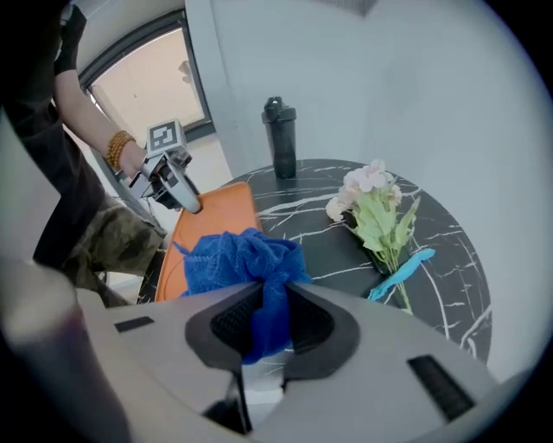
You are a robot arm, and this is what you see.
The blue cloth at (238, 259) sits 4.6 inches from the camera.
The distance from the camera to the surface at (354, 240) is 8.5 inches.
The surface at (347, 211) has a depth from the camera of 8.8 inches.
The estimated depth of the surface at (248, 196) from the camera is 9.4 inches.
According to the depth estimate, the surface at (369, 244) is 6.8 inches from the camera.
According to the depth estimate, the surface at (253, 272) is 4.4 inches from the camera.
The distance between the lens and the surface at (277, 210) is 12.0 inches.
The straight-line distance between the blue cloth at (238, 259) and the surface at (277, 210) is 7.9 inches.
